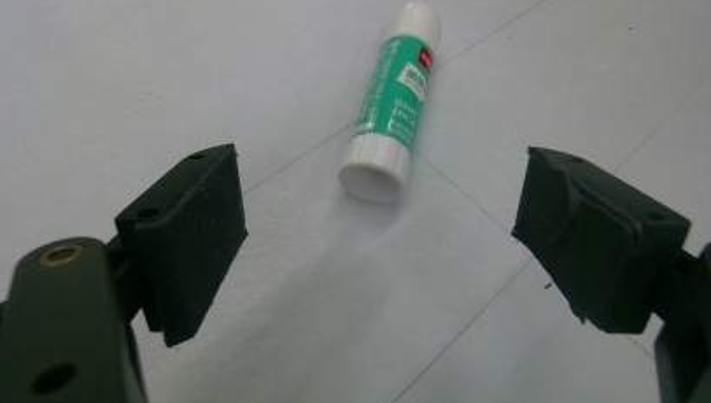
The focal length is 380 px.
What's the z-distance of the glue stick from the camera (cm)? 14.3 cm
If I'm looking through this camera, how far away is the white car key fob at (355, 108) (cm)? No white car key fob in this image
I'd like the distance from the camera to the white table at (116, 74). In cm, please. 17.5 cm
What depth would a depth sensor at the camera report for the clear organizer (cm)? Can't see any clear organizer
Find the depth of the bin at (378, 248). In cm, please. Not found
